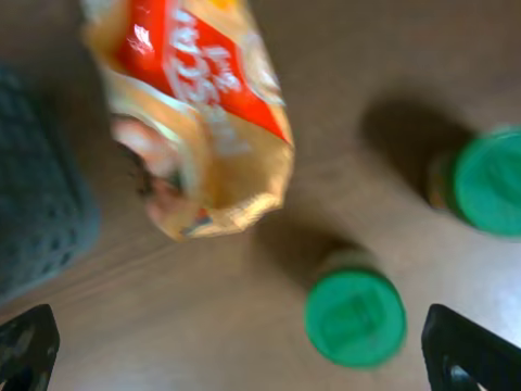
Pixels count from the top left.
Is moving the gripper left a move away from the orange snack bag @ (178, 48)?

Nope

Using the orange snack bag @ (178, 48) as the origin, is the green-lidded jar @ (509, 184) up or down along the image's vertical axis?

Down

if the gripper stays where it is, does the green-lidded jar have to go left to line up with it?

Yep

